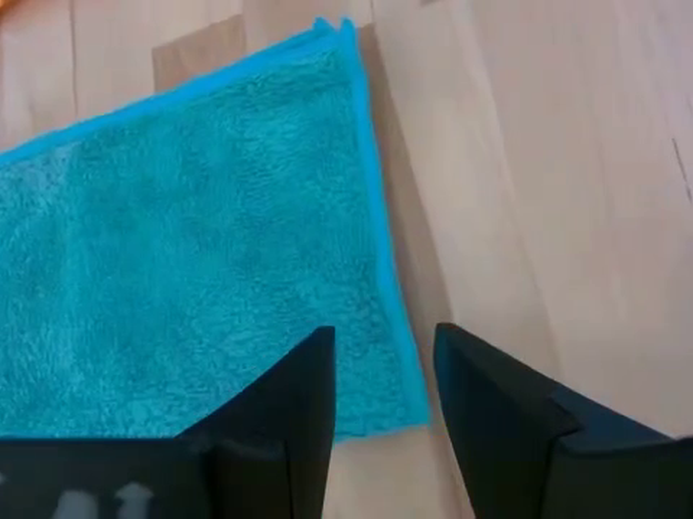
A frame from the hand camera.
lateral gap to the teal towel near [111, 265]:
left: 4.1 inches
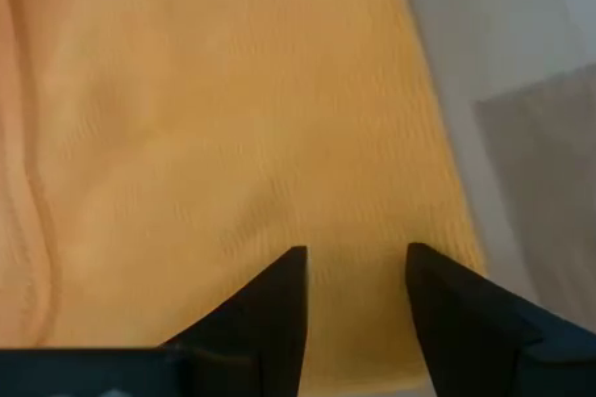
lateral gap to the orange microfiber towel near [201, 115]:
left: 1.9 inches
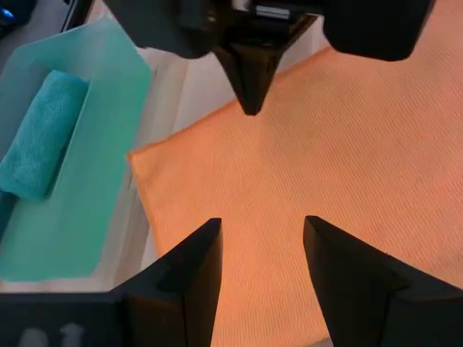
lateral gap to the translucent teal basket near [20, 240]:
left: 9.9 inches
